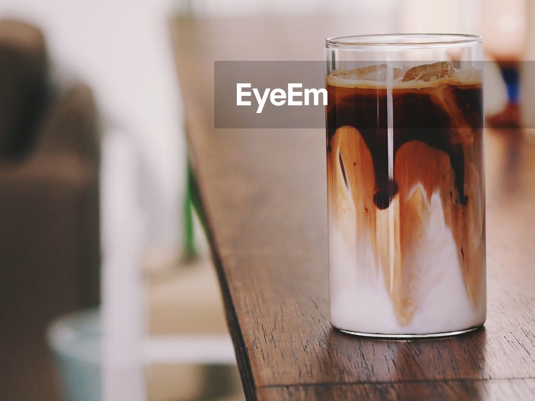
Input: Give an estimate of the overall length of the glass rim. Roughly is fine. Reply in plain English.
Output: That's around 62 mm.
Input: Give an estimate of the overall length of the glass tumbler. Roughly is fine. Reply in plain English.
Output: That's around 117 mm.
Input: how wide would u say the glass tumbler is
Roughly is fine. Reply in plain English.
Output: 60 mm
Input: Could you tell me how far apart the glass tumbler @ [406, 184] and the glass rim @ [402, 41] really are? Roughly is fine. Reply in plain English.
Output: They're about 57 mm apart.
